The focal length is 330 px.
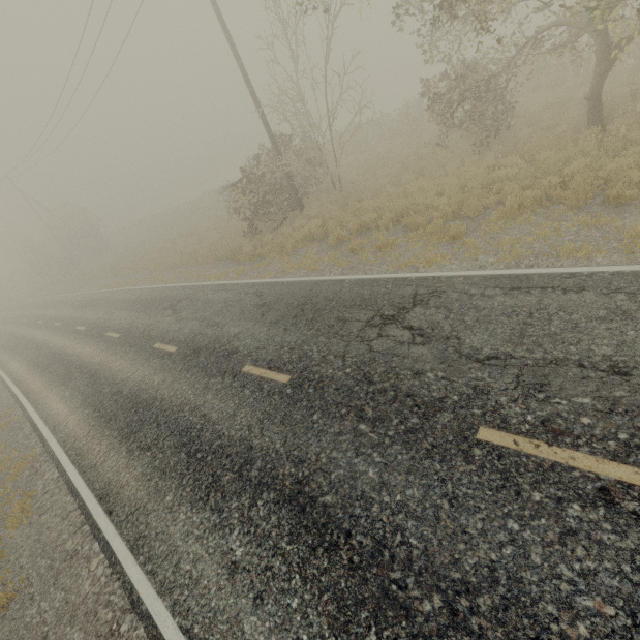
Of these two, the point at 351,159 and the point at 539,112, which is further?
the point at 351,159

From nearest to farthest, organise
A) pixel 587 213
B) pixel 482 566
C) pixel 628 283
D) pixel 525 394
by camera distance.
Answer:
pixel 482 566
pixel 525 394
pixel 628 283
pixel 587 213

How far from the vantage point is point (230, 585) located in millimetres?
4049

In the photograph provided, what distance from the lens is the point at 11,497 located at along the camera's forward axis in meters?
7.85

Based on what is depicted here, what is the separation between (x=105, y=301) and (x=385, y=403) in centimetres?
2008

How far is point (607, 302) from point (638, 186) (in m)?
4.11

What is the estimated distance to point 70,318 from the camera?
19641mm

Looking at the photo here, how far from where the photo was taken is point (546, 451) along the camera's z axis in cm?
366

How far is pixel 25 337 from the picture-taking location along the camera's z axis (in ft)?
69.8

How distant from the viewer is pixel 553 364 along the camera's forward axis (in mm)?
4426

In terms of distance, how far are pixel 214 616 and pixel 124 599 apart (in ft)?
5.82

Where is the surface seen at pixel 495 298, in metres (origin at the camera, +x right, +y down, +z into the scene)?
(3.12, -0.39, 5.92)

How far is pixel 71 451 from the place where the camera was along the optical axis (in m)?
8.08

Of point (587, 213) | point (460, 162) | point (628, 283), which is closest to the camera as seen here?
point (628, 283)

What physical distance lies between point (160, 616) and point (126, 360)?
8336mm

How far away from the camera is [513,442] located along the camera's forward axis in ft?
12.7

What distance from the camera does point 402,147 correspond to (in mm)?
17679

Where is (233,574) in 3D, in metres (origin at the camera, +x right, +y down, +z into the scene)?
(-1.08, 3.15, 4.13)

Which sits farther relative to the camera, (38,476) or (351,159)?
(351,159)

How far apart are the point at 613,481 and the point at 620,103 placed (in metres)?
11.7

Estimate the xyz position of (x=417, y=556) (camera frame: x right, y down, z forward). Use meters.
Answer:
(0.99, 2.42, 3.44)

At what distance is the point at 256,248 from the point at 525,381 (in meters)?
13.2

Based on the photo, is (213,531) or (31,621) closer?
(213,531)
